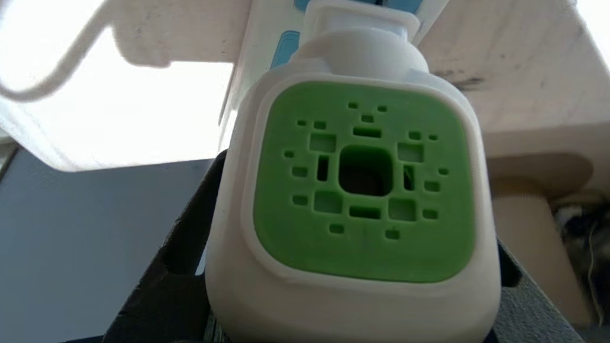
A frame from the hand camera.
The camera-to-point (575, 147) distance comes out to 1044 millimeters.
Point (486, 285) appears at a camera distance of 65 millimeters.
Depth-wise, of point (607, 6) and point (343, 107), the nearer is point (343, 107).
